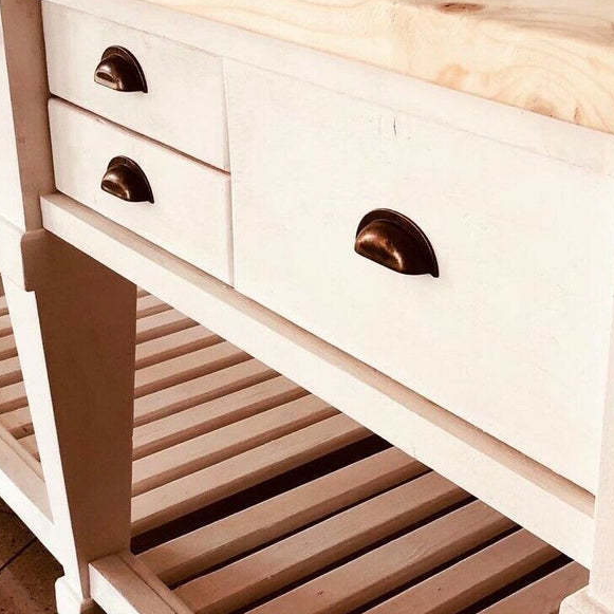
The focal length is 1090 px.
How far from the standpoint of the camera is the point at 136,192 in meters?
0.92

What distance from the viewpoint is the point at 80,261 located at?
119cm

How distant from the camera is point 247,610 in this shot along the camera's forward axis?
4.55 ft

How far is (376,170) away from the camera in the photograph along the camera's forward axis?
661 mm

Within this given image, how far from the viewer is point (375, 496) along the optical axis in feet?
5.17

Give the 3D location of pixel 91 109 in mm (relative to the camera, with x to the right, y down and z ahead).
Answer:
(-193, -178, 984)

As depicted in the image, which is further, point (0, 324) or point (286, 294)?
point (0, 324)

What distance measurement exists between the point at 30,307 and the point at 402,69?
741mm

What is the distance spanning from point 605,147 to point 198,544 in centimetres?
106

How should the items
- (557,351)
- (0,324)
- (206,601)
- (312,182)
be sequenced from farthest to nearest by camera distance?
(0,324), (206,601), (312,182), (557,351)

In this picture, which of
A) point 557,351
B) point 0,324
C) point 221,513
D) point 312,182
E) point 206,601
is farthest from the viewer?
point 0,324

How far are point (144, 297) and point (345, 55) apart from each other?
5.40 feet

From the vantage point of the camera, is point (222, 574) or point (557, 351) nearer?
point (557, 351)

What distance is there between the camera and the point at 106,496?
1359 mm

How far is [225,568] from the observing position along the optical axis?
1.42 meters

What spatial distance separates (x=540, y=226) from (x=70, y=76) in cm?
58

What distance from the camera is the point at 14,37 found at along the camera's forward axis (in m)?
1.02

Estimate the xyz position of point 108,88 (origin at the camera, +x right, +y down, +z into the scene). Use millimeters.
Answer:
(-169, -187, 934)

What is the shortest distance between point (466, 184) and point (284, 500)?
1.01 meters

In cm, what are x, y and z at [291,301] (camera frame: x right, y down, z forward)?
(-1, 0, 78)

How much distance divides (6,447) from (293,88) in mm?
1084

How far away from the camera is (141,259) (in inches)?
37.3

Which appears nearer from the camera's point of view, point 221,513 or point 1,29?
point 1,29
